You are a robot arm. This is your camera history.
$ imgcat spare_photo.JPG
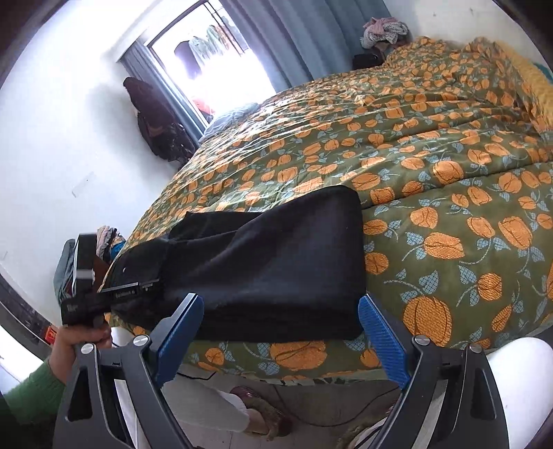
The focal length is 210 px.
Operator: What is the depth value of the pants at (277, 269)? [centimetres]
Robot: The camera sees the pants at (277, 269) at a depth of 21.8 centimetres.
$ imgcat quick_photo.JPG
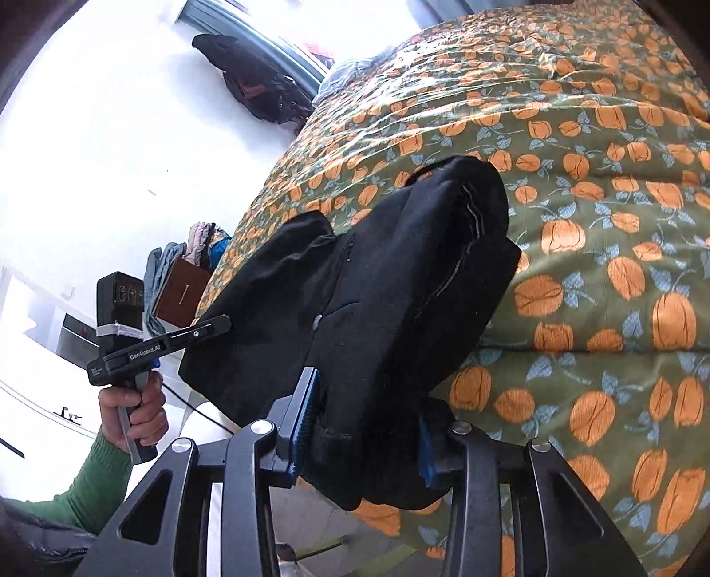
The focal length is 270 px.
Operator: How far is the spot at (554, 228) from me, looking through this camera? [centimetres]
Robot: The spot at (554, 228) sits 20.3 centimetres from the camera.
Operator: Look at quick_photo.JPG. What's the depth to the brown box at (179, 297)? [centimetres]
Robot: The camera sees the brown box at (179, 297) at a depth of 143.5 centimetres.
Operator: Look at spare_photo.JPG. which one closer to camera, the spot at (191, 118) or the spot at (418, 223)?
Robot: When the spot at (191, 118) and the spot at (418, 223) are compared by distance to the camera, the closer is the spot at (418, 223).
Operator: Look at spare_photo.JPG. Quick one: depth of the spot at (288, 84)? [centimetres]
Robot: The spot at (288, 84) is at a depth of 199.7 centimetres.
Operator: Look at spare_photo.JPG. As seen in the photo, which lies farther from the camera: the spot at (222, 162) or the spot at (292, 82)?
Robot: When the spot at (222, 162) and the spot at (292, 82) are compared by camera distance, the farther is the spot at (292, 82).
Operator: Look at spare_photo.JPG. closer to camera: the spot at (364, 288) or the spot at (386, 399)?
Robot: Comparing the spot at (364, 288) and the spot at (386, 399), the smaller distance from the camera belongs to the spot at (364, 288).
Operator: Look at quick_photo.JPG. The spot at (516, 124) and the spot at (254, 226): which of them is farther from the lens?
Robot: As for the spot at (516, 124) and the spot at (254, 226), the farther away is the spot at (254, 226).
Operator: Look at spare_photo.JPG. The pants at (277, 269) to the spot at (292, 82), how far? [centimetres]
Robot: Between the pants at (277, 269) and the spot at (292, 82), the distance is 251.3 centimetres.
